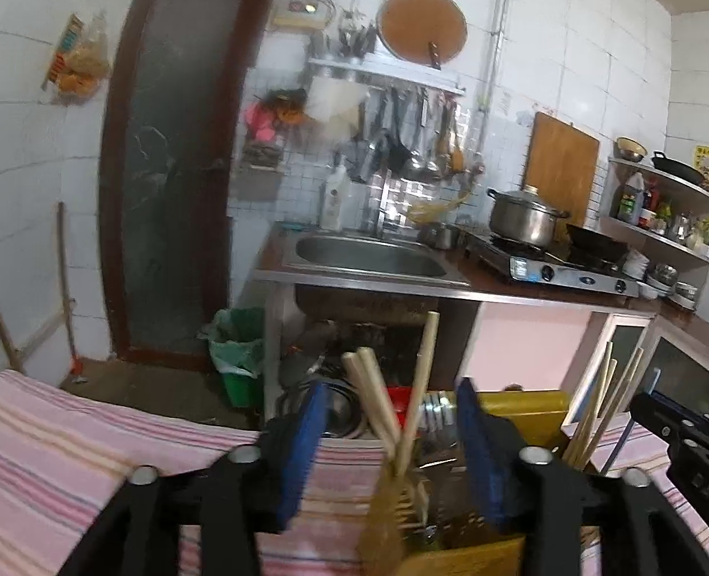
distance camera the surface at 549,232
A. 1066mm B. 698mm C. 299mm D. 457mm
A
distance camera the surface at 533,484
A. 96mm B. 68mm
B
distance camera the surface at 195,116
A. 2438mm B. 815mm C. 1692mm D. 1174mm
D
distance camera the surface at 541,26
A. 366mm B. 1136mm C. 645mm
B
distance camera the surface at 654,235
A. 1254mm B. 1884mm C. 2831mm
A
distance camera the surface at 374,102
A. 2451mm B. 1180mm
B
